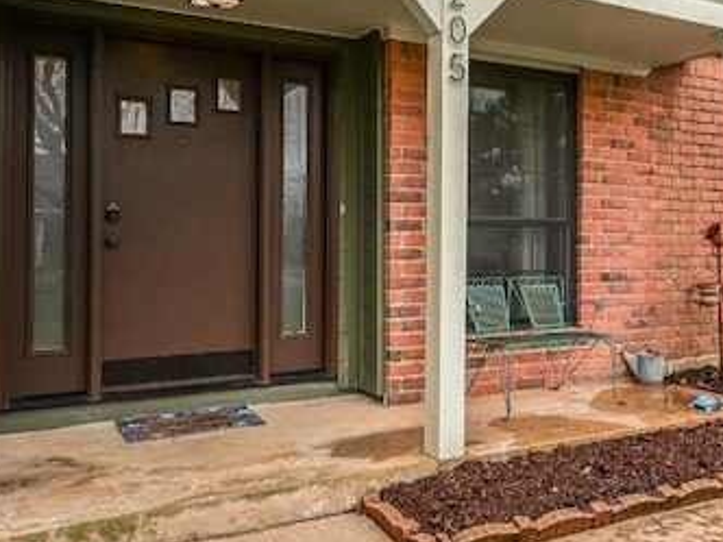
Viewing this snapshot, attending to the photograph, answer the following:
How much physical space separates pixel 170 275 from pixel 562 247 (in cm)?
248

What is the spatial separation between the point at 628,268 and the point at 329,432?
253cm

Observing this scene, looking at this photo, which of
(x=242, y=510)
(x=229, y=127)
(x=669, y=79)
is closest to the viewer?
(x=242, y=510)

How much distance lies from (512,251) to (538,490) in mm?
2119

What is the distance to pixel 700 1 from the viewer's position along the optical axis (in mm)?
4052

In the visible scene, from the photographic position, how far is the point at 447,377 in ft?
11.6

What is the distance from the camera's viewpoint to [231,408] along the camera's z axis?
173 inches

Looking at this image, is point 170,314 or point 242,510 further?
point 170,314

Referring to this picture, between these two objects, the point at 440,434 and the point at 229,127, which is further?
the point at 229,127

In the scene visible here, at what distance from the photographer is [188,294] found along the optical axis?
14.8 ft

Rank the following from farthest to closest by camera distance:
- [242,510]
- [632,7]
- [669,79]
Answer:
[669,79] → [632,7] → [242,510]

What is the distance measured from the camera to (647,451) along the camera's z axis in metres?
3.74

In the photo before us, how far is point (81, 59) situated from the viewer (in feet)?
13.9

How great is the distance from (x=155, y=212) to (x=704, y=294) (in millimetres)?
3520

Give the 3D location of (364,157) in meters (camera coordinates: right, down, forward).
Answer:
(0.03, -0.67, 4.68)

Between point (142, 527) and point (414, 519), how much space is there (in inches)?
38.7

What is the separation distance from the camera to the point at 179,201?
4450mm

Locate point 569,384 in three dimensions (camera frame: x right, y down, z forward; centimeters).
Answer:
(136, 74, 512)

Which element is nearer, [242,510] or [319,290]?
[242,510]

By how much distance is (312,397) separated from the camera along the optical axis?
4.65 metres

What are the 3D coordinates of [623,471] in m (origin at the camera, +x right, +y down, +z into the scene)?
(1.18, 0.90, 3.50)

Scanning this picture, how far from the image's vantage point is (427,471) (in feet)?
11.5

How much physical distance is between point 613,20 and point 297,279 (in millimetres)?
2309
